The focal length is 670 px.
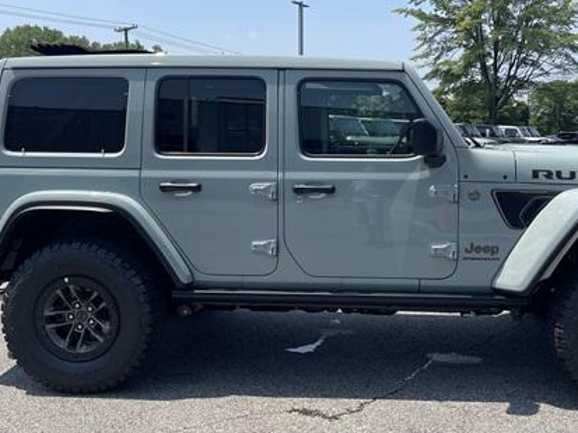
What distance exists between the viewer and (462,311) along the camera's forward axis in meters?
3.98

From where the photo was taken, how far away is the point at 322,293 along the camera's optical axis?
13.3 feet

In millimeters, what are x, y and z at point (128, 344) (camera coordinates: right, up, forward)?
(-960, -759, 4120)

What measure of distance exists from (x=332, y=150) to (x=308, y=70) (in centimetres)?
51

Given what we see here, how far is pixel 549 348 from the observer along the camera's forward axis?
4848mm

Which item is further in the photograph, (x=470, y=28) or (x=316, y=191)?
(x=470, y=28)

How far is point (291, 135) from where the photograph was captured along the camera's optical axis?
13.2 feet

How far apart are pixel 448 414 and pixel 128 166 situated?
238 centimetres

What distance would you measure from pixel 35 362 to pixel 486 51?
30073 mm

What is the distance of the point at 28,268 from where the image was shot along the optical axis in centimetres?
420

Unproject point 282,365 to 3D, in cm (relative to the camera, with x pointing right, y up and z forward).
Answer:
(-4, -100, 461)

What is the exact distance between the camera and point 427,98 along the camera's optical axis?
13.1 ft

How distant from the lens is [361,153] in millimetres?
3998

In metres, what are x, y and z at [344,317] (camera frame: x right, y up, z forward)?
(0.48, -0.85, 5.70)

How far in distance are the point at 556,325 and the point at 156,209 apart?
8.10 feet

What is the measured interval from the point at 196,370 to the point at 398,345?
1.48 meters

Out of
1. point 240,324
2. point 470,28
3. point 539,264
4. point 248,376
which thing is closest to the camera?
point 539,264

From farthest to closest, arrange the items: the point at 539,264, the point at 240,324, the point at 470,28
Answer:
1. the point at 470,28
2. the point at 240,324
3. the point at 539,264

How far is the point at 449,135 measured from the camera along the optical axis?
12.8ft

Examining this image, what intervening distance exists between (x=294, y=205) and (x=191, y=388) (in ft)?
4.31

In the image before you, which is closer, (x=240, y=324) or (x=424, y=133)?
(x=424, y=133)

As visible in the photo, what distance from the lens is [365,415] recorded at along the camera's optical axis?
12.4 feet

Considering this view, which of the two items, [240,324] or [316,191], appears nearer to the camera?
[316,191]
